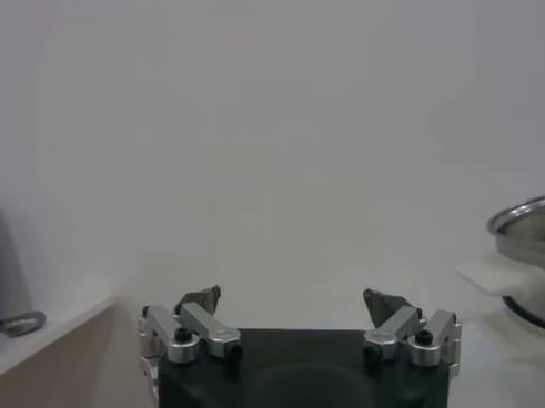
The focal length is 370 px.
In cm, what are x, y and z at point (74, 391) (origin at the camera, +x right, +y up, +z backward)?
(-39.1, -37.2, -71.9)

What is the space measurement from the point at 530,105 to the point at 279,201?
17.98 inches

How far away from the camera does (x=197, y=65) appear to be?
2.171 ft

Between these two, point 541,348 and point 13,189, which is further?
point 13,189

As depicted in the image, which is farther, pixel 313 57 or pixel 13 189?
pixel 13 189

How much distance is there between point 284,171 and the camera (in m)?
0.652

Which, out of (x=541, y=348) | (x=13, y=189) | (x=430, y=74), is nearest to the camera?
(x=541, y=348)

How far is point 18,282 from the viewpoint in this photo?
719 mm

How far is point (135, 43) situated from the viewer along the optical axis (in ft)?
2.205

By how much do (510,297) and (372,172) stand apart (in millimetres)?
339

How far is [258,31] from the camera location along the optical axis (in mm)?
648

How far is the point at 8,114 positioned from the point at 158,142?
0.304 metres

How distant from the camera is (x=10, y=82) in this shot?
2.302ft

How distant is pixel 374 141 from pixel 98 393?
0.712 m

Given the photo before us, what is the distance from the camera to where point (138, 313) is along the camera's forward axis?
0.696 meters

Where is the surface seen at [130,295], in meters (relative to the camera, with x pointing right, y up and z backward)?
(-0.270, -0.174, -0.695)

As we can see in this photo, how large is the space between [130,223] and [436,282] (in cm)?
56.5

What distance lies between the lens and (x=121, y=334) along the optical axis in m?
0.702

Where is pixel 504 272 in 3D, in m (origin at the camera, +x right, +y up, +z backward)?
(0.189, -0.055, -0.292)

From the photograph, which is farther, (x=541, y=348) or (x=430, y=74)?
(x=430, y=74)

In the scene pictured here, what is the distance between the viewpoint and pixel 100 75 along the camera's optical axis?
68.2cm

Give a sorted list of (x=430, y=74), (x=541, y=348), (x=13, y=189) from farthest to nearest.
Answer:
(x=13, y=189) > (x=430, y=74) > (x=541, y=348)

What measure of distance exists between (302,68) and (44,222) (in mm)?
566
